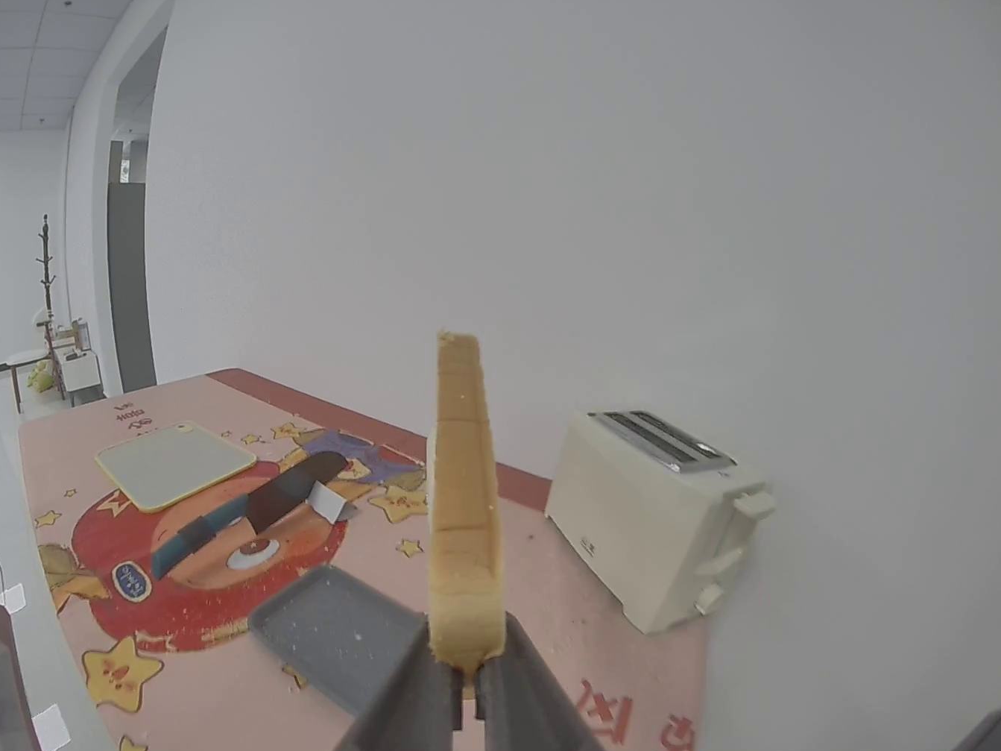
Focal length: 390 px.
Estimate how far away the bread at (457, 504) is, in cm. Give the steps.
True span ≈ 1.2 cm
Endpoints: (431, 504), (496, 504)
Apparent span = 496 - 431 = 65 px
Distance from the camera = focal length * true span / apparent span = 390 * 1.2 / 65 = 7.2 cm
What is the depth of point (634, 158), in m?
0.424
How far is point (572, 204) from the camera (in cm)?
48.3
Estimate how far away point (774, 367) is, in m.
0.404
